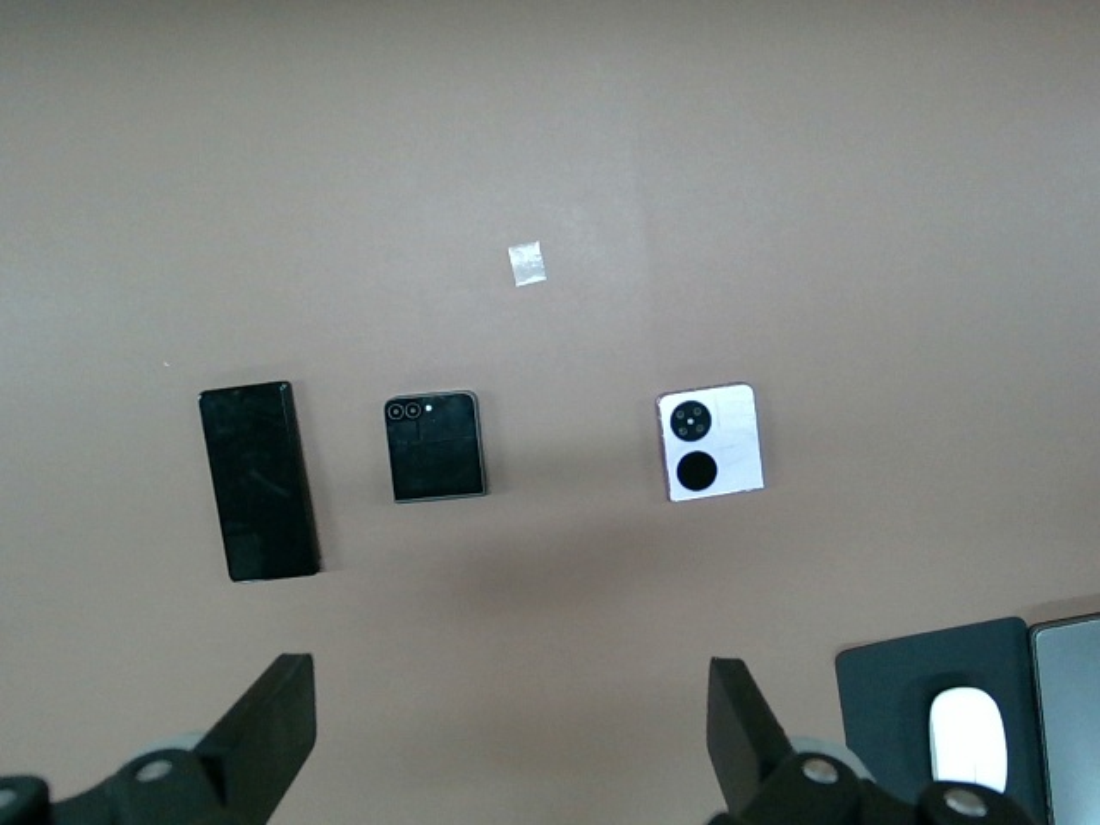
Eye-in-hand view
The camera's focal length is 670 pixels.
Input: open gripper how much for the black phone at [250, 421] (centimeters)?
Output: 7.3
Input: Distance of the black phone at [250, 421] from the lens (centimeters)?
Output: 52.0
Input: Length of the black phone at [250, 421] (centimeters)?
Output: 15.5
